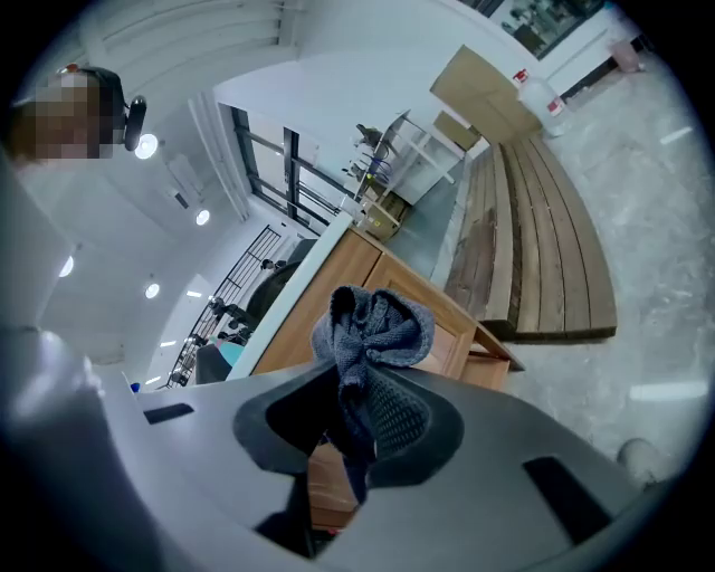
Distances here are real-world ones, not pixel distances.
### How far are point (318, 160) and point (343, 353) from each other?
150.4 inches

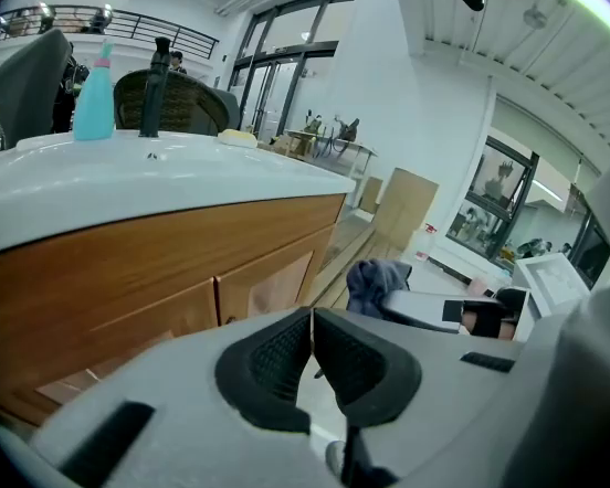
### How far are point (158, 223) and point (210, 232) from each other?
1.6 inches

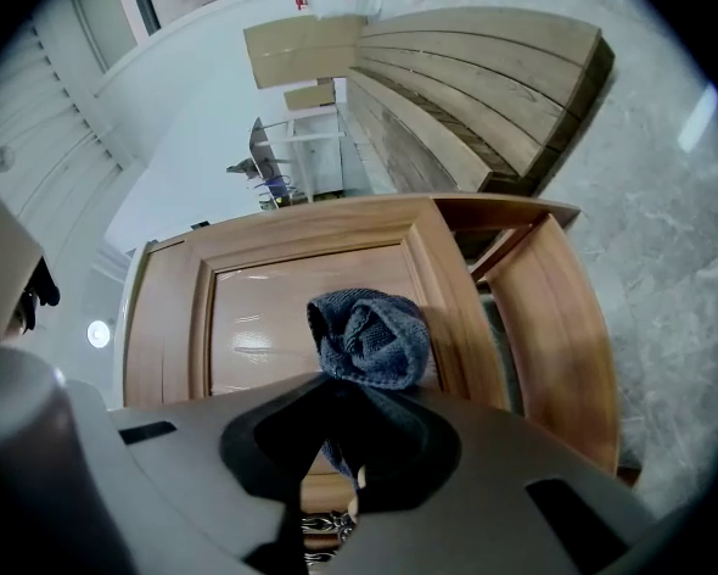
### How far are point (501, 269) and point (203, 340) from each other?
21.2 inches

